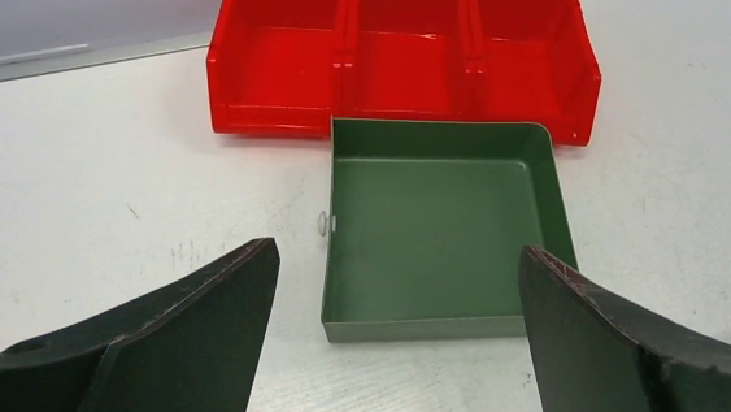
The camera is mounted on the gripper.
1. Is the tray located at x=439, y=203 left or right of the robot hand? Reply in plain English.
Relative to the gripper, the tray located at x=439, y=203 is on the right.
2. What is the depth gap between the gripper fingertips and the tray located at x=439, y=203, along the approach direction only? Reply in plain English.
The fingertips would draw even with the tray located at x=439, y=203 after a forward move of 21.9 centimeters.
